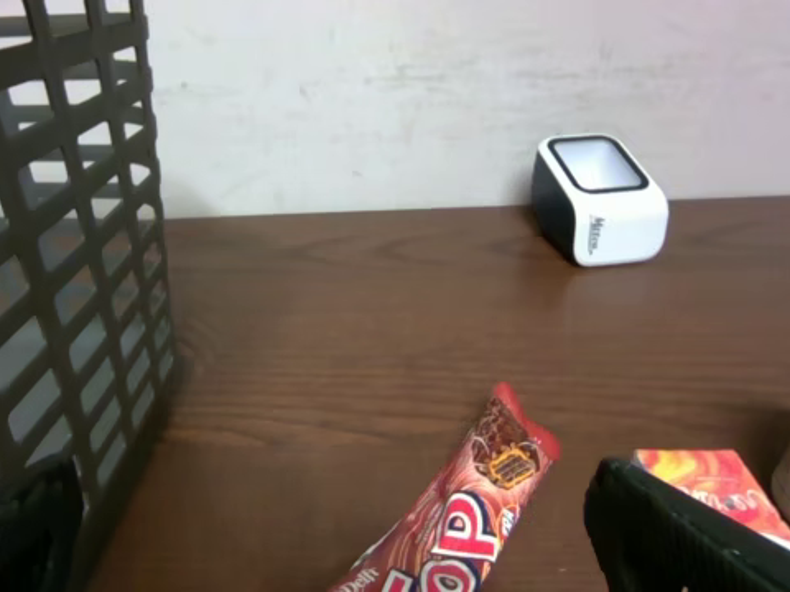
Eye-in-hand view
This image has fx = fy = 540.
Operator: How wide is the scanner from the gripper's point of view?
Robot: Around 12.5 cm
